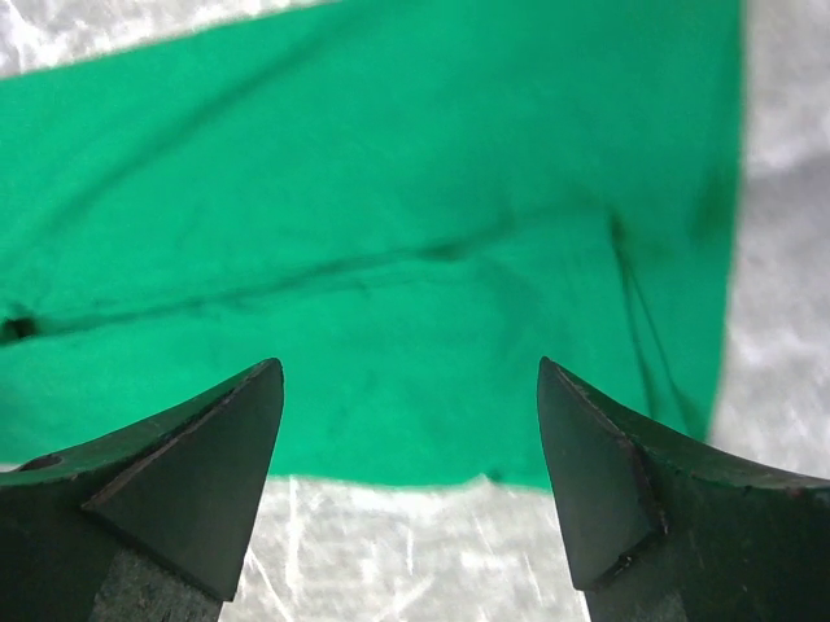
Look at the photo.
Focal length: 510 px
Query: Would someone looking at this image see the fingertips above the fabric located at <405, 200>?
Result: No.
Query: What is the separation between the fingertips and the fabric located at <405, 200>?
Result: ~9.3 cm.
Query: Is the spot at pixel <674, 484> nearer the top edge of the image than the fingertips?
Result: No.
